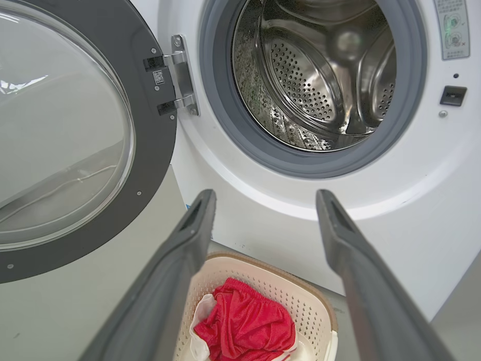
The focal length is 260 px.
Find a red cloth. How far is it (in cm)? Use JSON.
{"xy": [245, 330], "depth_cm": 47.5}
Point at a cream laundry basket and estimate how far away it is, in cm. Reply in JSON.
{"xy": [310, 308], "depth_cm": 48.8}
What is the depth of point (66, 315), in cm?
62.7
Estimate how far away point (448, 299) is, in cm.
58.3
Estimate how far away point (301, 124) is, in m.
0.788
